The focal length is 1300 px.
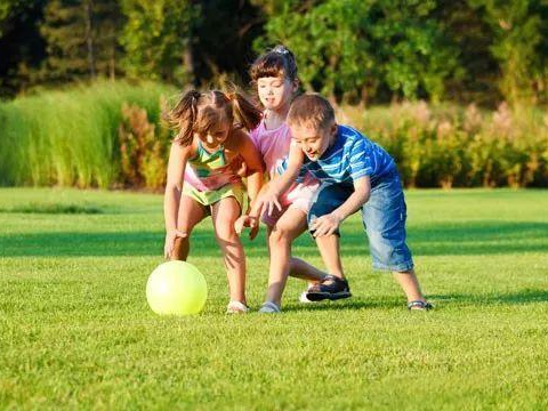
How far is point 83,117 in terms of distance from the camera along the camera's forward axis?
25031 mm

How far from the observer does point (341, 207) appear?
7.35 m

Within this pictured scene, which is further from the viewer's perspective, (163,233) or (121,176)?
(121,176)

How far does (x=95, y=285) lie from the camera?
8.84 m

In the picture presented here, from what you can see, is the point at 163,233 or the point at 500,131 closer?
the point at 163,233

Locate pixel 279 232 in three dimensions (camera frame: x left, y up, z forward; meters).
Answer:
(-0.03, -0.16, 7.75)

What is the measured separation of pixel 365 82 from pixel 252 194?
37.8 m

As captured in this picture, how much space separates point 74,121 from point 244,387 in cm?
2040

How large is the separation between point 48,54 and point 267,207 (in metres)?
43.3

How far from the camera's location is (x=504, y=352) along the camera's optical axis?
604 cm

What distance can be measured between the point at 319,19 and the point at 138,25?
21.2 feet

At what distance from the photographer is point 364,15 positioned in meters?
42.6

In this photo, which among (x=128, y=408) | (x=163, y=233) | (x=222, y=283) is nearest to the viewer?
(x=128, y=408)

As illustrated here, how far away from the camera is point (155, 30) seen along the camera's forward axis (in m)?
39.7

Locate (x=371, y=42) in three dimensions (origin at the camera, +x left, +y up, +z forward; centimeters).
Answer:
(-336, 559, 4459)

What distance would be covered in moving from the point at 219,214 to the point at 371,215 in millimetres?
919

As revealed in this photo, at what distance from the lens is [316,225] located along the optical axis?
23.6 feet

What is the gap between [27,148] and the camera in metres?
25.5

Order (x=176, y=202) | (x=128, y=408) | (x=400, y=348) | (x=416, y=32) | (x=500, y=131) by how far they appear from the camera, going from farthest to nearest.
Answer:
(x=416, y=32) → (x=500, y=131) → (x=176, y=202) → (x=400, y=348) → (x=128, y=408)

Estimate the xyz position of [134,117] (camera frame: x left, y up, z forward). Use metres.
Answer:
(2.69, 1.70, 25.02)

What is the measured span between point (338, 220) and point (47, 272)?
3.28 meters

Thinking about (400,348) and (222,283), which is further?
(222,283)

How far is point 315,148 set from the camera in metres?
7.47
